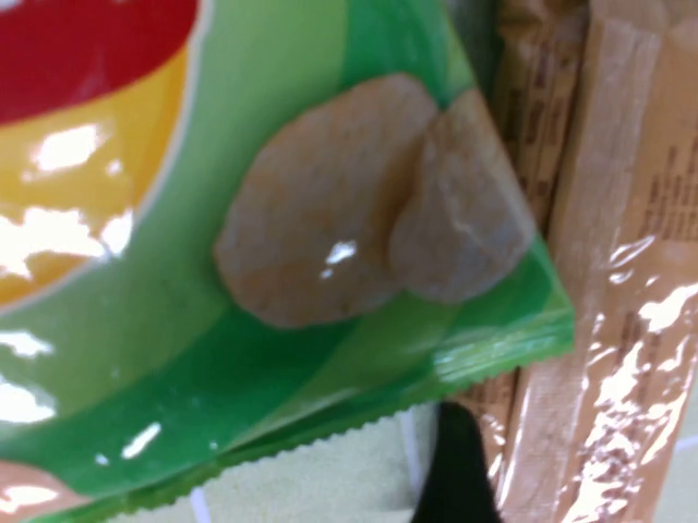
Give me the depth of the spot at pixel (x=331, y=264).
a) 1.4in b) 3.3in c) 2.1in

b) 3.3in

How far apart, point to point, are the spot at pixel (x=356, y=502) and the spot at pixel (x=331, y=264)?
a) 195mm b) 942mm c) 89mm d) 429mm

c) 89mm

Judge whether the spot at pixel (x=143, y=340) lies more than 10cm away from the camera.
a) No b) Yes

a) No

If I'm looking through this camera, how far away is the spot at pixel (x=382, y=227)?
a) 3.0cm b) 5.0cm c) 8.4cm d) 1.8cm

c) 8.4cm

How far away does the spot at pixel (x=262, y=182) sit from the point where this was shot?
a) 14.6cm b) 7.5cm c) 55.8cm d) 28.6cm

b) 7.5cm

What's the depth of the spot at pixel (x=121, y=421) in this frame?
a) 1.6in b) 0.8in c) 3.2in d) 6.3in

c) 3.2in

